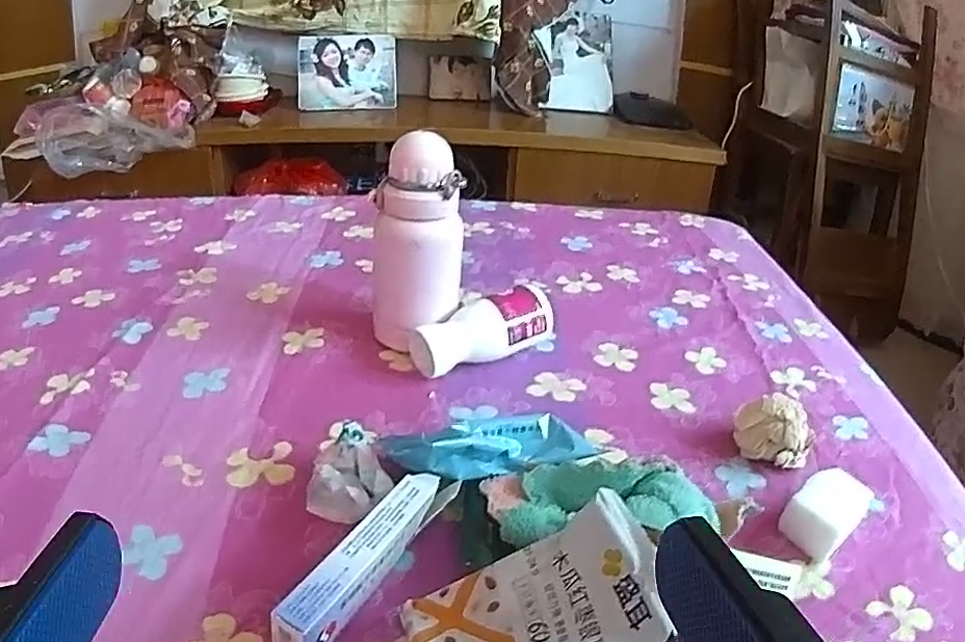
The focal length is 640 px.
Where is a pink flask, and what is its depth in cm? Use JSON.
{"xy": [417, 224], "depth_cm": 45.3}
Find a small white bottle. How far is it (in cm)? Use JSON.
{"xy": [503, 323], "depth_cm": 47.0}
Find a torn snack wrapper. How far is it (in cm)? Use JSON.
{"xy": [562, 614], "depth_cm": 23.7}
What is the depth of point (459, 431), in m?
0.337
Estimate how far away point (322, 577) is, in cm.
26.5
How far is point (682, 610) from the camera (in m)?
0.100
